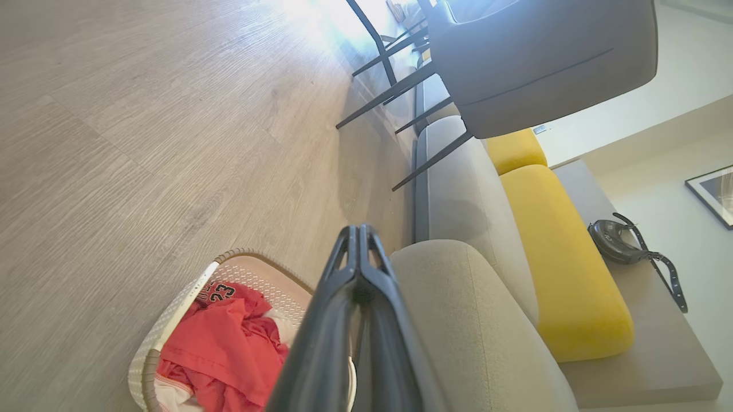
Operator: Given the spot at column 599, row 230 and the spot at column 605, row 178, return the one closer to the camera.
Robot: the spot at column 599, row 230
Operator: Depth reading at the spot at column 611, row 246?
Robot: approx. 1.52 meters
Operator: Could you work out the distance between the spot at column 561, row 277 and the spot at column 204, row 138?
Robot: approx. 1.51 meters
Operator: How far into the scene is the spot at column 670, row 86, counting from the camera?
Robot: approx. 1.81 meters
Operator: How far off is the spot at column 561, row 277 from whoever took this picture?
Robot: approx. 1.27 meters
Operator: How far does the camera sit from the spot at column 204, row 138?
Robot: approx. 0.59 meters
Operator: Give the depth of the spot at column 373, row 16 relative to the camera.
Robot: approx. 2.05 meters
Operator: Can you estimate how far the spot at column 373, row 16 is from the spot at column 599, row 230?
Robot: approx. 2.06 meters
